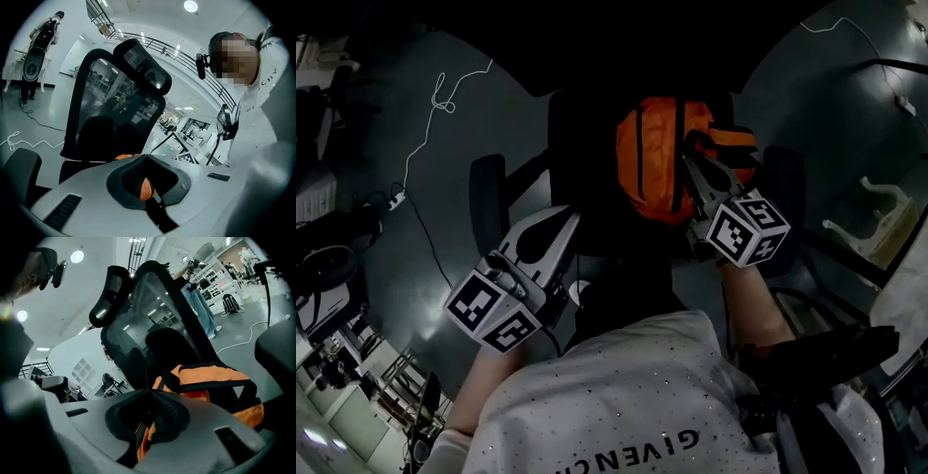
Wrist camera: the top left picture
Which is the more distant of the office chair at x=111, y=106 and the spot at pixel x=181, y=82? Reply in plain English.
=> The spot at pixel x=181, y=82 is more distant.
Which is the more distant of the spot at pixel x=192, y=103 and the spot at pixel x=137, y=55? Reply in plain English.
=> The spot at pixel x=192, y=103 is more distant.
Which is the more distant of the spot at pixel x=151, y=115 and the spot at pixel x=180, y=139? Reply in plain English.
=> The spot at pixel x=180, y=139 is more distant.
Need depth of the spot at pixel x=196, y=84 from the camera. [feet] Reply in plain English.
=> 7.0 feet, roughly.
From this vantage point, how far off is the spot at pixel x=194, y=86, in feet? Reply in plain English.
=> 7.1 feet.
